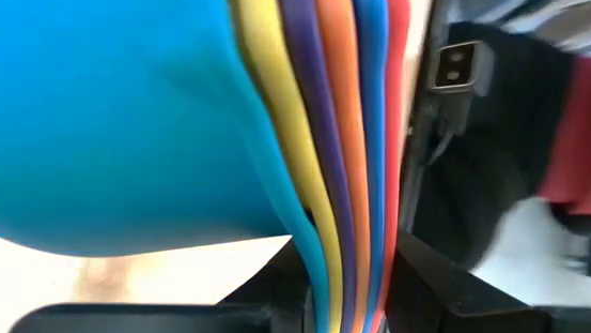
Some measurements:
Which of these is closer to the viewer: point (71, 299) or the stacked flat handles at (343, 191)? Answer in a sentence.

Point (71, 299) and the stacked flat handles at (343, 191) differ in depth, and the closer of them is the stacked flat handles at (343, 191).

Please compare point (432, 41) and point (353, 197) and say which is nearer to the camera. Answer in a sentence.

Looking at point (432, 41) and point (353, 197), what sits nearer the lens is point (353, 197).

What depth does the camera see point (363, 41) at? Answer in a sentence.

Judging by eye, point (363, 41) is 60 mm from the camera.

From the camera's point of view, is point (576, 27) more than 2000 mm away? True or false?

false

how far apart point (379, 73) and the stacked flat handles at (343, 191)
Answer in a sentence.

Taking depth into account, point (379, 73) and the stacked flat handles at (343, 191) are 24 mm apart.

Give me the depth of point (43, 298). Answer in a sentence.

The photo places point (43, 298) at a depth of 173 mm.

